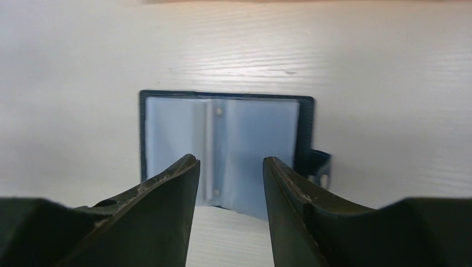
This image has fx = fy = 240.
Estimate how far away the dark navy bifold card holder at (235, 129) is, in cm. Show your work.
True span ≈ 17.5 cm
Opposite edges: (141, 151), (329, 159)
Span in the image = sqrt((329 - 141)^2 + (159 - 151)^2) = 188 px
Distance from the camera = focal length * true span / span in the image = 240 * 17.5 / 188 = 22.3 cm
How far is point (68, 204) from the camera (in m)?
0.271
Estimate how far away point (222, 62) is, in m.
0.208
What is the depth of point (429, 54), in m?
0.170
